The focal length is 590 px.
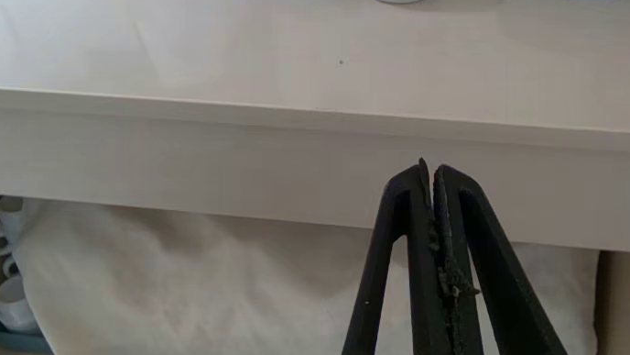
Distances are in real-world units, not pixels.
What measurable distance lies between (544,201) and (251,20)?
0.807 feet

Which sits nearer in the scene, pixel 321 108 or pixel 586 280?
pixel 321 108

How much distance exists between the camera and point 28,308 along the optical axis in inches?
31.81

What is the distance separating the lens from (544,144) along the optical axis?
1.087 feet

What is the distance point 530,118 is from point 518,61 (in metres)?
0.065

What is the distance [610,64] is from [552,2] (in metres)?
0.096

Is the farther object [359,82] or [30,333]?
[30,333]

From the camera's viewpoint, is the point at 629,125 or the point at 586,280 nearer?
the point at 629,125

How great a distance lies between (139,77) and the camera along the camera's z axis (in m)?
0.399

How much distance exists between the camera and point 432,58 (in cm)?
39.2

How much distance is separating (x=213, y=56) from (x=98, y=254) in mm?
410

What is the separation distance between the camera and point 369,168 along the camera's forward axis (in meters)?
0.377

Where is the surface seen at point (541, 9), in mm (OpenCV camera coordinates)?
(168, -124, 434)

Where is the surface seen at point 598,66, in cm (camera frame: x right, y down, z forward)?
(18.2, -7.1, 36.8)

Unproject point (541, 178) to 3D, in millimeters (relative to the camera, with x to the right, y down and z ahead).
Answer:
(138, 0, 349)

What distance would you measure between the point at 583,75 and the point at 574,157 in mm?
62

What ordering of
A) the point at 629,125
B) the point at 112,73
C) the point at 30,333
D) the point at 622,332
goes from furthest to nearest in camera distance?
the point at 30,333 → the point at 622,332 → the point at 112,73 → the point at 629,125

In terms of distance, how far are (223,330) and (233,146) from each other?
368 mm

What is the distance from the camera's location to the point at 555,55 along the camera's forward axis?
383mm

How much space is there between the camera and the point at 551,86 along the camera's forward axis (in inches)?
13.93

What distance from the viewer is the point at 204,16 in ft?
1.517

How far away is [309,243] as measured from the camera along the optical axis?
0.663 m

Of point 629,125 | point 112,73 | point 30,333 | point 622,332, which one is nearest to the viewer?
point 629,125
